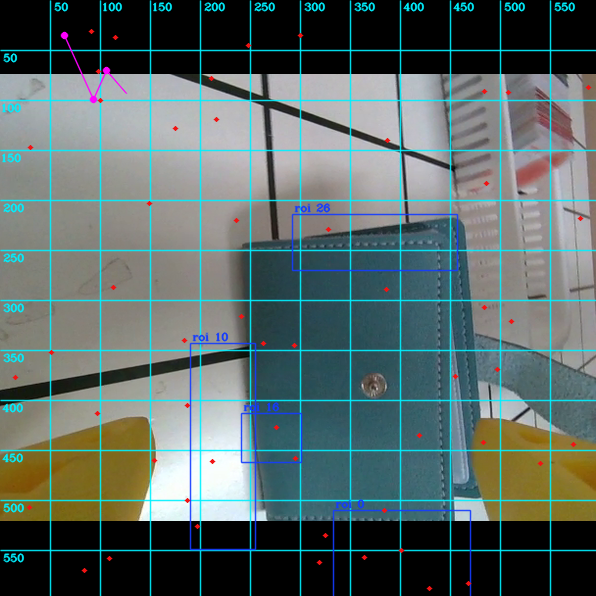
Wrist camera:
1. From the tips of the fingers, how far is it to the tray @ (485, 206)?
Approximately 0.217 m.
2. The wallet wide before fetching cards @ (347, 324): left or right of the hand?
Right, judging by the image.
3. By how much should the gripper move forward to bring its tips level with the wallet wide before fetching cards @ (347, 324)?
Around 0.045 m to go.
